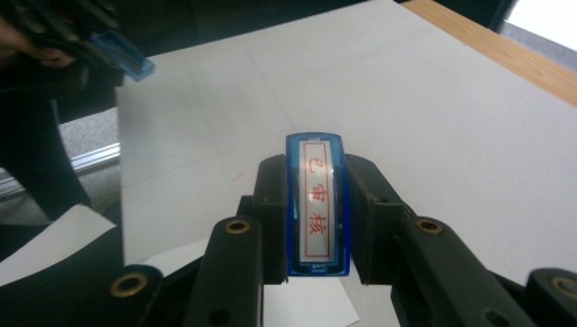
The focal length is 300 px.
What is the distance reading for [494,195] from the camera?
272 mm

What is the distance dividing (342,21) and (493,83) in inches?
9.98

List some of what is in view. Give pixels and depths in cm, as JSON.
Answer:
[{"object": "blue stamp", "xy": [316, 205], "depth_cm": 8.2}]

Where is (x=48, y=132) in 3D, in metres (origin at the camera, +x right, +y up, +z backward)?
(-0.311, 0.039, -0.380)

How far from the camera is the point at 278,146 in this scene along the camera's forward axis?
331 millimetres

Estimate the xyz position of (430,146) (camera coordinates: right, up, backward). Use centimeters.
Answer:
(15.3, 1.8, -31.6)

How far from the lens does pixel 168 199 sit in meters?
0.296

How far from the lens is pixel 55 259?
28.2 cm

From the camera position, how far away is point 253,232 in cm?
6.7

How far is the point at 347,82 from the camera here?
0.395 meters

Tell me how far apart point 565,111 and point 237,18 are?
108.5cm

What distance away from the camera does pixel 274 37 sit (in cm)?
48.3

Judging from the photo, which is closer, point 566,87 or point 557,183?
point 557,183

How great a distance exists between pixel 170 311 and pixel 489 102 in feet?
1.339

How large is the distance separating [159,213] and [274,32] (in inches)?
13.90

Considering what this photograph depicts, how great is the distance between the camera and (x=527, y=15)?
152.0 centimetres

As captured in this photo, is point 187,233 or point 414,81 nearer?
point 187,233

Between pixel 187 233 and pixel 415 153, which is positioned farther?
pixel 415 153
